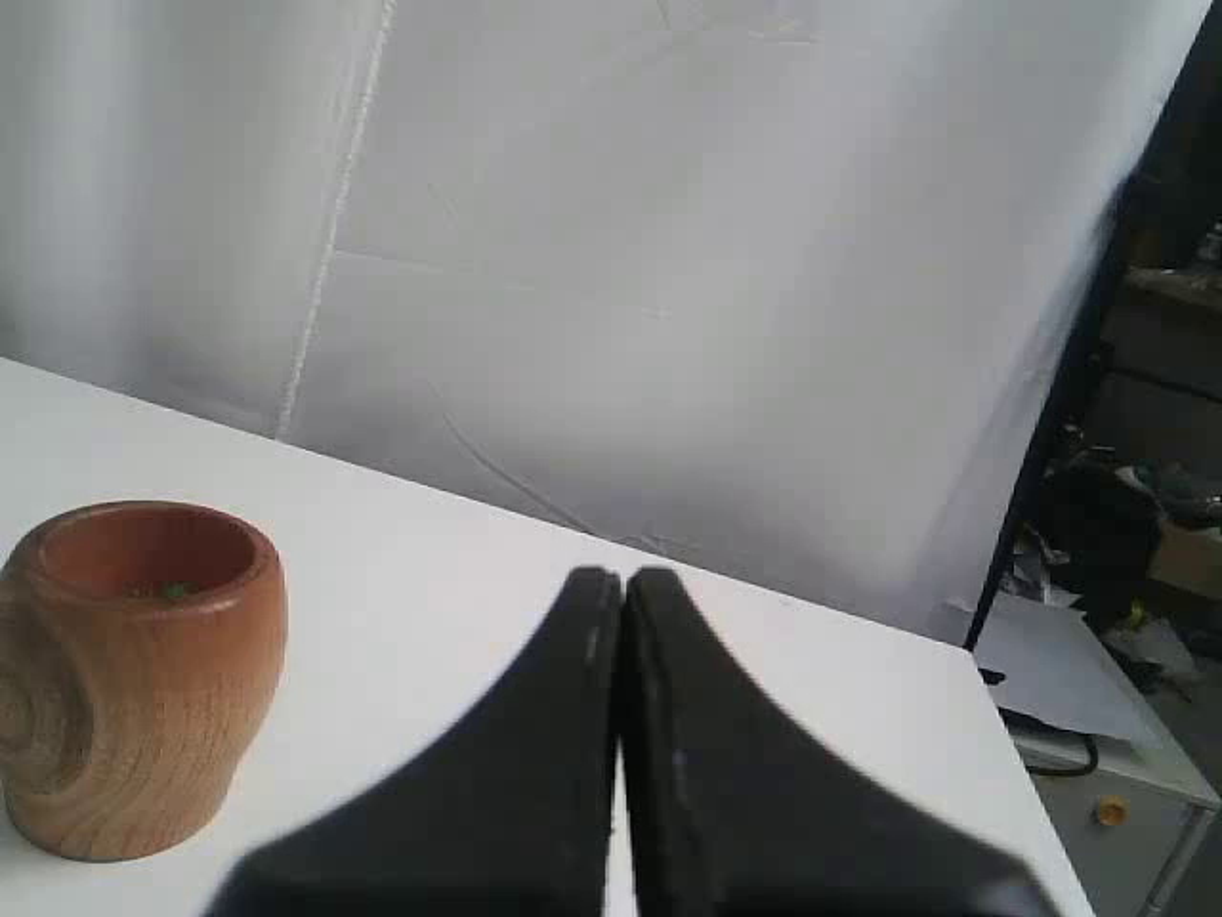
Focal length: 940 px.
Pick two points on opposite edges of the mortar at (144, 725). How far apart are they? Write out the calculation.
Actual span ≈ 13.2 cm
Opposite edges: (144, 501), (144, 856)
Span in pixels = 856 - 501 = 355 px
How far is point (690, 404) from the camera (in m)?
0.78
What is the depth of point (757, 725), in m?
0.08
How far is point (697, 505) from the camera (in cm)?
80.0
